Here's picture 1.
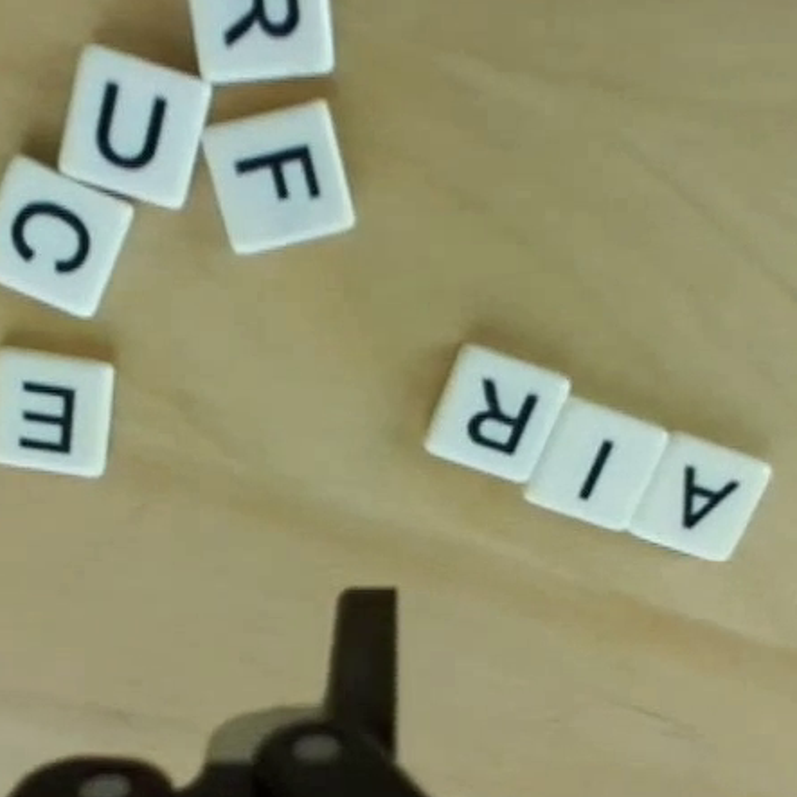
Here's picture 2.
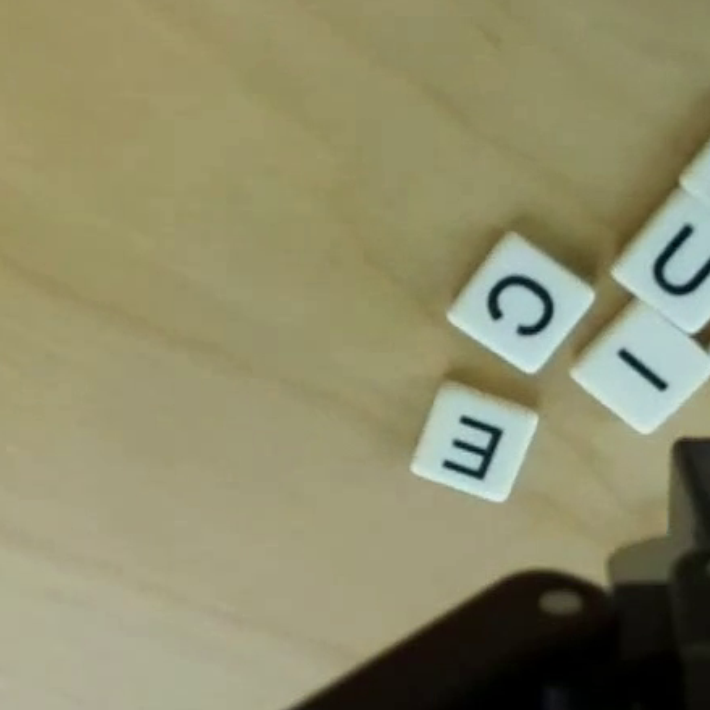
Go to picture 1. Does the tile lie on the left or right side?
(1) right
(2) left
2
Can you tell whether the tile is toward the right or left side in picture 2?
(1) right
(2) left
1
